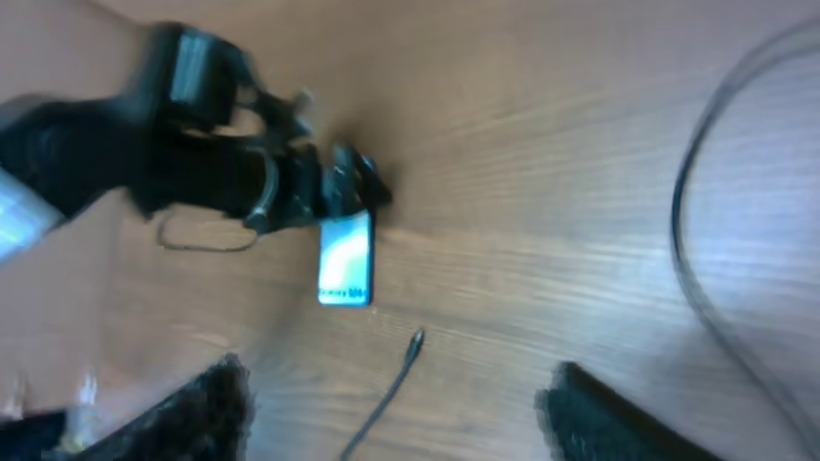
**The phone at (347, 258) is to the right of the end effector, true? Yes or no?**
No

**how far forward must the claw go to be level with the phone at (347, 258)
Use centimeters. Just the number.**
32.3

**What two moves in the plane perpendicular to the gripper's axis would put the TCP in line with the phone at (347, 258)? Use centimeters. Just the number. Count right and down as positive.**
-6.5, 14.4

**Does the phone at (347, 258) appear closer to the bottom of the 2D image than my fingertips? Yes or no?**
No

